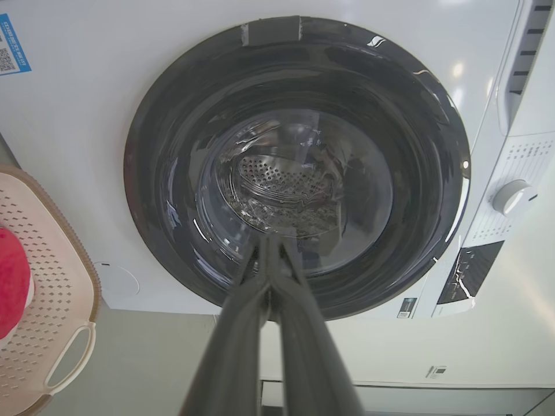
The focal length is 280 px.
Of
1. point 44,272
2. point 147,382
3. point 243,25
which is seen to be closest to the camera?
point 243,25

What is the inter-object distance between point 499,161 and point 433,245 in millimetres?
160

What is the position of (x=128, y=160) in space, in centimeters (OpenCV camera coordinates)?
(-20.9, -6.6, 39.2)

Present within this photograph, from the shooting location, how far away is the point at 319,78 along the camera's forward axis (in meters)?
0.328

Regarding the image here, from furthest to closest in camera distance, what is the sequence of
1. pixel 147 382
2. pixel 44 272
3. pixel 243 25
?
pixel 147 382 > pixel 44 272 > pixel 243 25

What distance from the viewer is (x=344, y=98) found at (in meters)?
0.338

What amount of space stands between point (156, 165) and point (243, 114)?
14.4 centimetres

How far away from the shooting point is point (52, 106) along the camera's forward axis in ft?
1.303

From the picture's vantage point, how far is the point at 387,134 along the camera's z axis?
353 millimetres

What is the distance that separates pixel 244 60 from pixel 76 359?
0.539m

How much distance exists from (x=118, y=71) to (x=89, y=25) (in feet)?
0.195

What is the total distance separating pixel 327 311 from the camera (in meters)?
0.515

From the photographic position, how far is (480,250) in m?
0.521

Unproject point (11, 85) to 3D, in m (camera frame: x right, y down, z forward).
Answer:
(-0.382, -0.177, 0.387)

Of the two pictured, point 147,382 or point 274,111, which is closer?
point 274,111

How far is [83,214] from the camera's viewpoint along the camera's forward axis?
48.6 centimetres

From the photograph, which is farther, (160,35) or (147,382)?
(147,382)

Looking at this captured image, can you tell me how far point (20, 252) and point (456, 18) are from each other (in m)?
0.663

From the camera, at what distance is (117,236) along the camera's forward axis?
505 mm

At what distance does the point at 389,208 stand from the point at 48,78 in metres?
0.513

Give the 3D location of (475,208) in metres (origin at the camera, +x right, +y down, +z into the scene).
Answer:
(0.327, 0.001, 0.467)

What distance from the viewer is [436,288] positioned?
0.563 m
